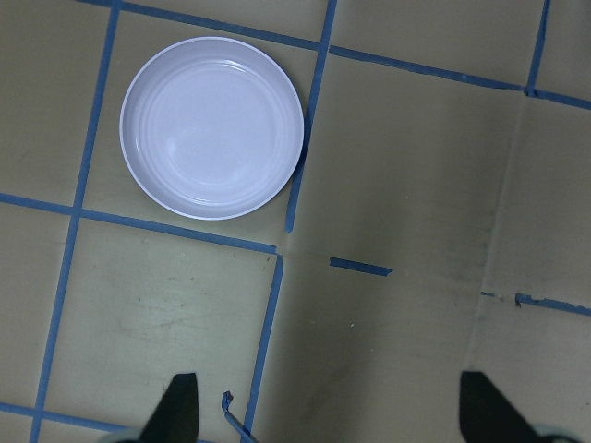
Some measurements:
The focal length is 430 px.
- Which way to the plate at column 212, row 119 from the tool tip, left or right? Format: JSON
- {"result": "left"}
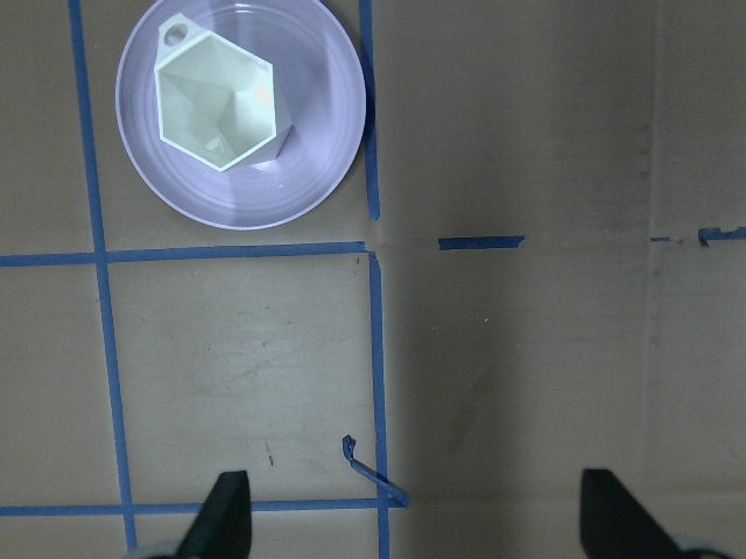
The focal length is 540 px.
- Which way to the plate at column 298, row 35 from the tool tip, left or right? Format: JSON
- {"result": "left"}
